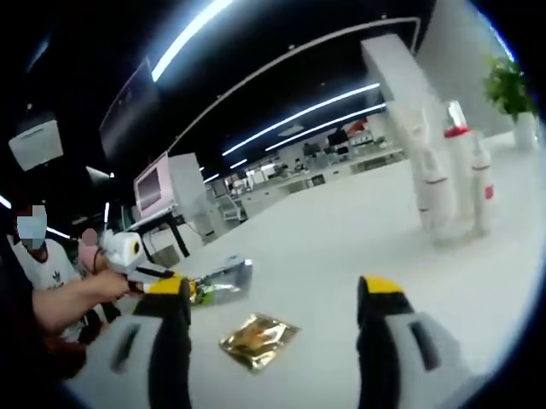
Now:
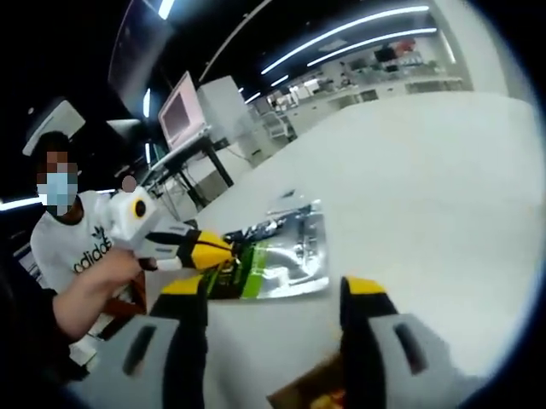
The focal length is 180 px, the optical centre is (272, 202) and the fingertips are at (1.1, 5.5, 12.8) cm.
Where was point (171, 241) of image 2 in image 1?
[153, 274]
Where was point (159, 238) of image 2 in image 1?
[145, 271]
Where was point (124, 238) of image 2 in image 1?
[123, 264]
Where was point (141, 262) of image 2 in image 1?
[130, 284]
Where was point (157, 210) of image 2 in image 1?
[143, 254]
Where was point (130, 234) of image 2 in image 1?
[128, 262]
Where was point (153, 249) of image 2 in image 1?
[142, 276]
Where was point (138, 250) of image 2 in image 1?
[130, 275]
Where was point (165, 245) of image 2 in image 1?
[150, 276]
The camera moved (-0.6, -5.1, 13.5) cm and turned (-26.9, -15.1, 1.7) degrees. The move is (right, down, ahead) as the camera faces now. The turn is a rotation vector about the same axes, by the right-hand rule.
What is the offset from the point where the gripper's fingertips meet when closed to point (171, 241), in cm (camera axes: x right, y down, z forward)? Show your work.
In image 1: (153, 274)
Lens distortion: too large to triangulate
Depth ≈ 20.3 cm
Right of the camera ≈ -13.1 cm
Down from the camera ≈ 5.2 cm
Offset = (right, down, depth) − fingertips = (-13.1, 5.2, 20.3) − (1.1, 5.5, 12.8) = (-14.2, -0.3, 7.5) cm
If I closed now, would that point be between the fingertips? no
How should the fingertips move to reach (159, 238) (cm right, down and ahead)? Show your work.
In image 1: (145, 271)
Lens distortion: too large to triangulate
Depth ≈ 19.7 cm
Right of the camera ≈ -14.6 cm
Down from the camera ≈ 4.7 cm
Offset = (right, down, depth) − fingertips = (-14.6, 4.7, 19.7) − (1.1, 5.5, 12.8) = (-15.7, -0.8, 6.9) cm
If I closed now, would that point be between the fingertips? no
